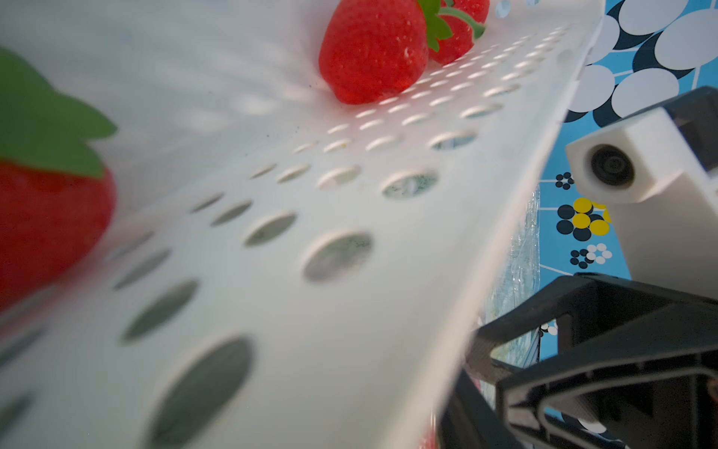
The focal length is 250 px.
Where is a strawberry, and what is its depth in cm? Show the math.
Position in the image: (375, 52)
Opposite edges: (320, 52), (427, 52)
Apparent span = 427 − 320 = 107 px
Actual span ≈ 4.0 cm
Depth = focal length × actual span ÷ apparent span = 250 × 4.0 ÷ 107 = 9.3 cm
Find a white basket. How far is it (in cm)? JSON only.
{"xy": [198, 144], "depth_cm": 7.1}
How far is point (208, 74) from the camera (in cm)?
7.1
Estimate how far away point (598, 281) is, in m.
0.13
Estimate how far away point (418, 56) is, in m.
0.09
